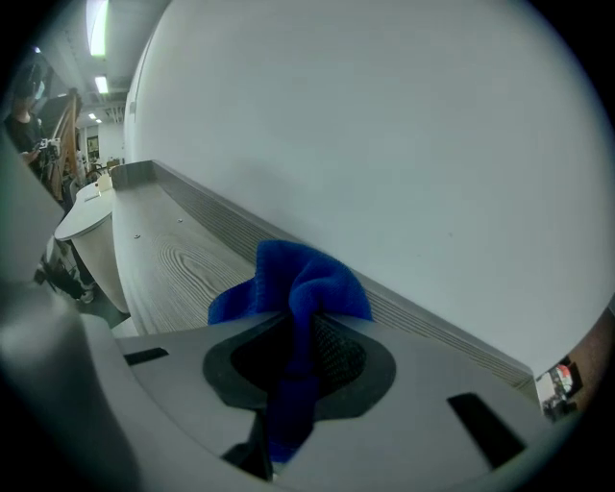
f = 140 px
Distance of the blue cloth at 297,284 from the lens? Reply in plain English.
11 cm or so.
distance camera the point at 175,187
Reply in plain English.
Estimated at 19 cm.
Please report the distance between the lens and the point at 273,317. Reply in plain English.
About 9 cm from the camera.
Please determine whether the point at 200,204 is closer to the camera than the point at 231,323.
no
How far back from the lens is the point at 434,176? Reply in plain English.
The depth is 7 cm.
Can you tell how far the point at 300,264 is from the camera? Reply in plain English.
I'd estimate 11 cm.
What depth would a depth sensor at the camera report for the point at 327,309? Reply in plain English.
That's 10 cm.
